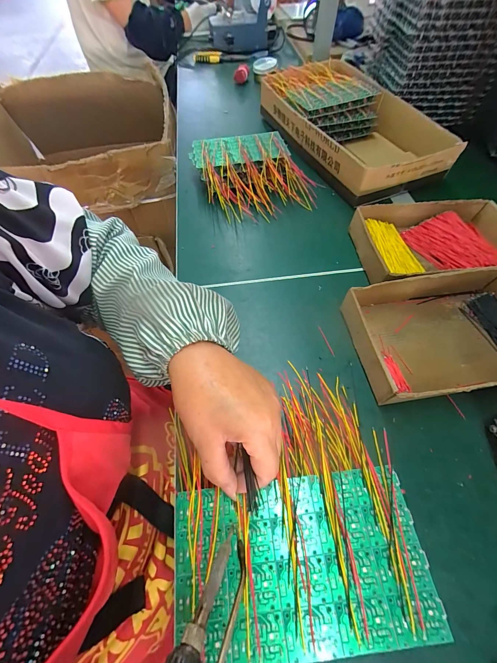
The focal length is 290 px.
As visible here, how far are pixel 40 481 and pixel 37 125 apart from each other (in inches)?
44.89

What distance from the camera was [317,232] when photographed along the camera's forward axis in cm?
49.1

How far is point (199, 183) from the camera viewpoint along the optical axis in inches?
22.44

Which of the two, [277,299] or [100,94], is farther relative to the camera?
[100,94]

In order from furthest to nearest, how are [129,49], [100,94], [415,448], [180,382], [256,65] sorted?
[129,49], [100,94], [256,65], [415,448], [180,382]

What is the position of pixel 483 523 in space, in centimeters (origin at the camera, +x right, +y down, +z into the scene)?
(22.2, 18.2, 27.0)

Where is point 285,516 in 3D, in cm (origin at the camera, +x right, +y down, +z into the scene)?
(2.8, 14.0, 21.7)

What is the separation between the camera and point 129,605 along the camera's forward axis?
24.5cm

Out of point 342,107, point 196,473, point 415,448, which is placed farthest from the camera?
point 342,107

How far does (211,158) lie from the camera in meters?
0.536

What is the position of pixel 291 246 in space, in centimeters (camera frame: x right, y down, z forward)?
(7.2, -14.0, 47.2)

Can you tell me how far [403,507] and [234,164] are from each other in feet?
1.837

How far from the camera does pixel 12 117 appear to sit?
2.816 feet

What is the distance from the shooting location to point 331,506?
0.218 metres

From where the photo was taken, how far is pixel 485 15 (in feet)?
1.685

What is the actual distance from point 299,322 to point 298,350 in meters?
0.043

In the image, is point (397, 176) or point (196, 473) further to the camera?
point (397, 176)

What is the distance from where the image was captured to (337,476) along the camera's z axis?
0.231m

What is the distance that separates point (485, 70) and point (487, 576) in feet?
2.786

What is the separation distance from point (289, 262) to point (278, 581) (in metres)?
0.379

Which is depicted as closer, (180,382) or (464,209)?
(180,382)

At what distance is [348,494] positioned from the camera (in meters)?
0.224

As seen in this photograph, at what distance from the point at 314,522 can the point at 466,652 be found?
0.166 metres
